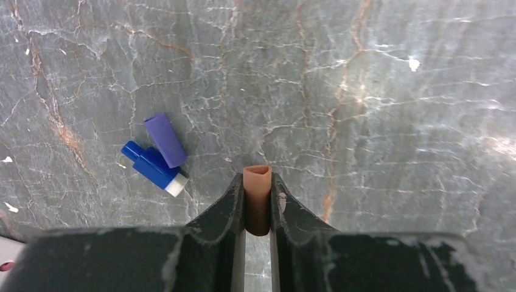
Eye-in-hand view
Side of the blue cap near (160,130) with respect to the end effector: left or right?
Answer: left
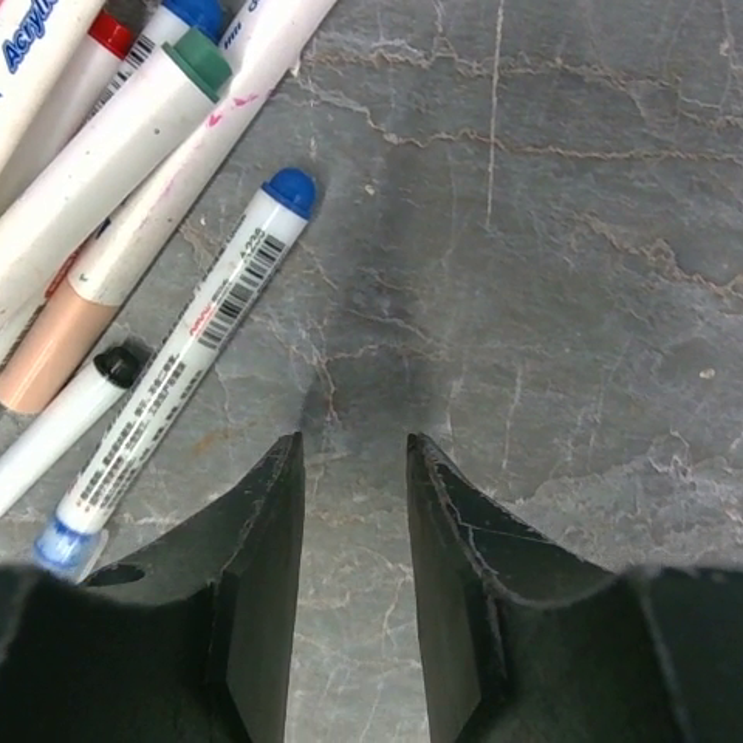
Side of the white pen near (98,386) with respect to the end effector: left or right?
Answer: left
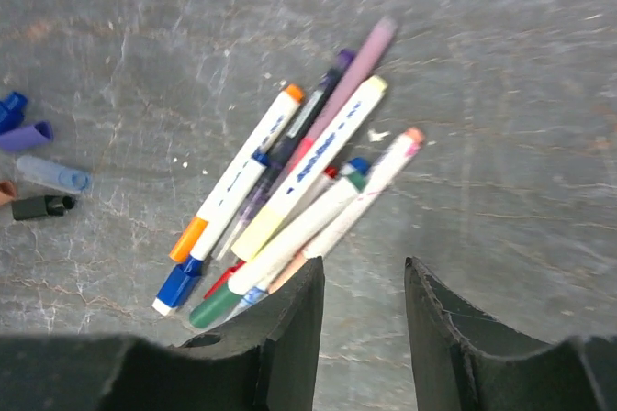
Side of the orange cap near (193,231) with respect to the end effector: left or right?
Answer: left
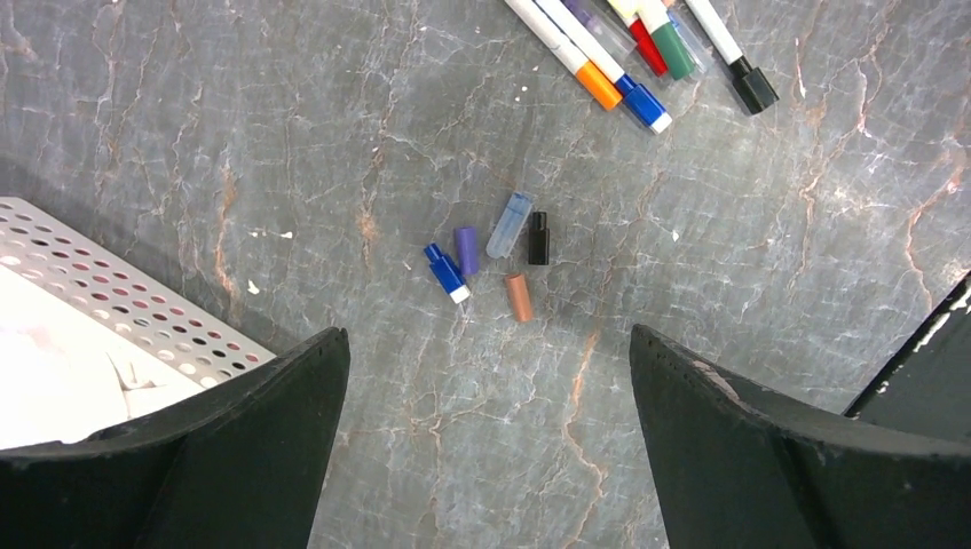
Side of the black cap near (750,82) with respect to the end effector: left or right?
Answer: right
